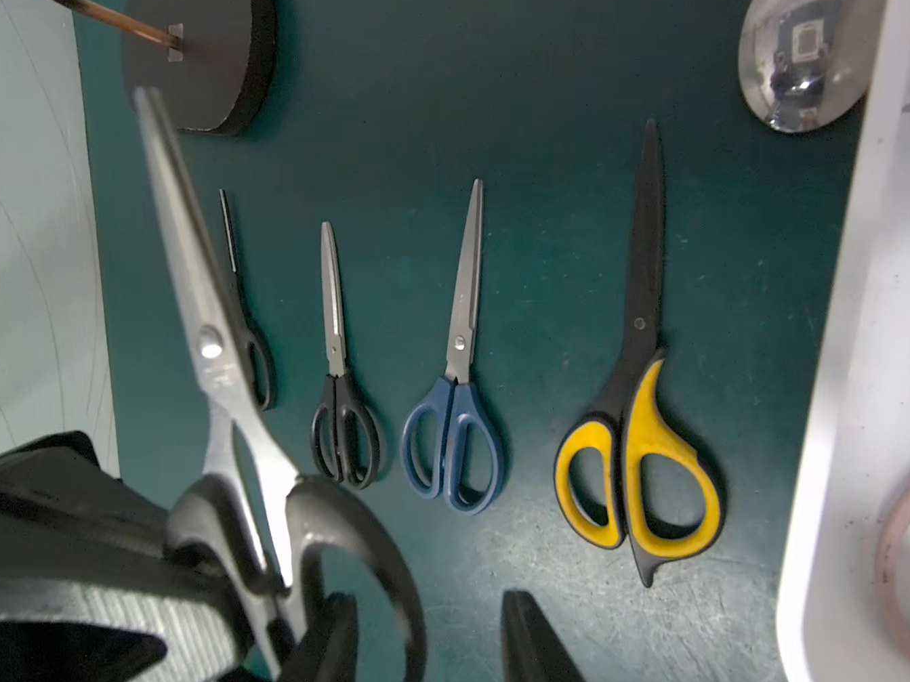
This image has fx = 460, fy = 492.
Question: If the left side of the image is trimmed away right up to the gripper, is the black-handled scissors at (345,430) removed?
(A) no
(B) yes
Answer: B

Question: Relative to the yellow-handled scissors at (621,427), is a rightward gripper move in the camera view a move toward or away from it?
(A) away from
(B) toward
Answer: B

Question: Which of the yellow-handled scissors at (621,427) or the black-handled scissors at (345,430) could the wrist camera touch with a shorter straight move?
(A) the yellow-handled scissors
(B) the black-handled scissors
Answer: A

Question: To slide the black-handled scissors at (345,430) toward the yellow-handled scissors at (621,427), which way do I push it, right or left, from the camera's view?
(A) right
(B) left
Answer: A

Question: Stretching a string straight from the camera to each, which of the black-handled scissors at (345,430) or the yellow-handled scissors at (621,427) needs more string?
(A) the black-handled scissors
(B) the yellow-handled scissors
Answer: A

